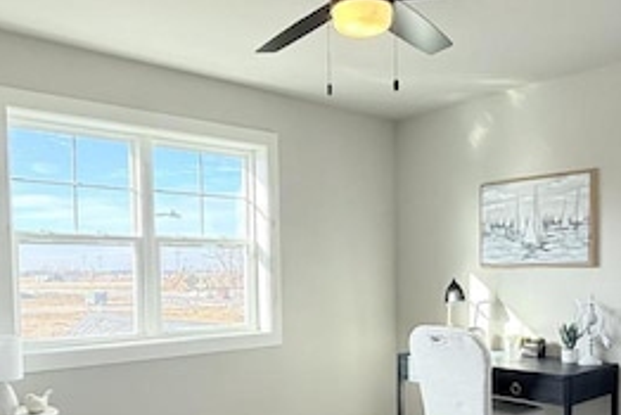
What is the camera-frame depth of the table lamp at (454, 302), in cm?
451.6
